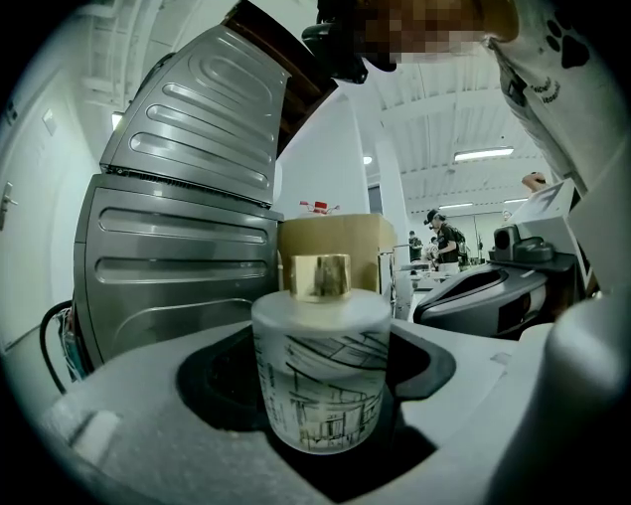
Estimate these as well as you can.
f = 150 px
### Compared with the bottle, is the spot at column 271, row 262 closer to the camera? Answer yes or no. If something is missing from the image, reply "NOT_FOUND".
No.

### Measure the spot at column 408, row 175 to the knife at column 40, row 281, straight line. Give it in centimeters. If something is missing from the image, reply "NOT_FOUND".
NOT_FOUND

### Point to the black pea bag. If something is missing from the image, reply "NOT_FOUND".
NOT_FOUND

